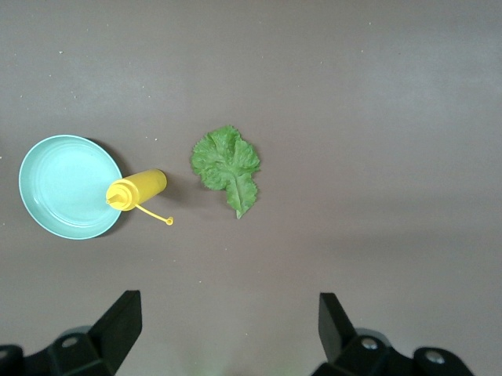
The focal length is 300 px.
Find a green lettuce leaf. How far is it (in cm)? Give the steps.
Pixel: (227, 168)
Endpoints: (202, 139), (257, 193)
Size in pixels = √((257 − 202)² + (193 − 139)²) = 77 px
True size ≈ 14.3 cm
Depth = focal length × true size ÷ size in pixels = 300 × 14.3 ÷ 77 = 55.7 cm
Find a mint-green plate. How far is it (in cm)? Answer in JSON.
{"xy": [67, 186], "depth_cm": 57.9}
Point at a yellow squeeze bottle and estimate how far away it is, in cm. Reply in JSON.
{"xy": [138, 188], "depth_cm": 44.7}
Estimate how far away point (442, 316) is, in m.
0.612
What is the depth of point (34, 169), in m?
0.566
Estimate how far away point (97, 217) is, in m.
0.586
